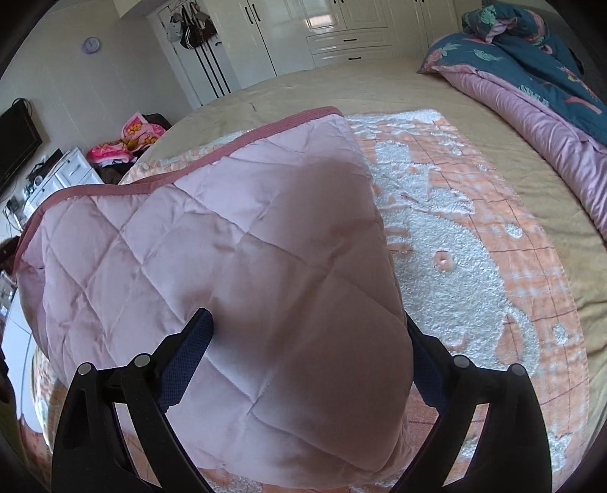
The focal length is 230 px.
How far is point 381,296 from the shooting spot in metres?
0.096

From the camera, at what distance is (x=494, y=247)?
0.186 metres

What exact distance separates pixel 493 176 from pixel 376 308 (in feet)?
1.058

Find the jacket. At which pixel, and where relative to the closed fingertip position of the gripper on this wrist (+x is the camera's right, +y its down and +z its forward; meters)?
(247, 242), offset (-0.035, -0.040, 0.011)

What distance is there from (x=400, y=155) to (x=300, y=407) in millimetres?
351

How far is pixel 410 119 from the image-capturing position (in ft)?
1.290

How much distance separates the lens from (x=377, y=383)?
2.98 inches

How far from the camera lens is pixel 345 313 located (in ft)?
0.314

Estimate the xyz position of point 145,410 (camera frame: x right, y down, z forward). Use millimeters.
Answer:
(-43, 44, 41)

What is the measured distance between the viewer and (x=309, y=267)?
116 millimetres

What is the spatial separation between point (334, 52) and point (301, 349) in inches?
97.56

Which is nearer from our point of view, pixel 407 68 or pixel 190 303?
pixel 190 303

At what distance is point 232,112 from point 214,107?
38.1cm

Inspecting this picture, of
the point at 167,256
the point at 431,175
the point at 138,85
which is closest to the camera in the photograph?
the point at 167,256

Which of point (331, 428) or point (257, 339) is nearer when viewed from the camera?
point (331, 428)

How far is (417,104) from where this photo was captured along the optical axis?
45.8cm

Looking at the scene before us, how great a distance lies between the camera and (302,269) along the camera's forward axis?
116 mm

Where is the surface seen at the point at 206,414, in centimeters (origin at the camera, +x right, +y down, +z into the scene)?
(-4.9, 8.6, 9.1)
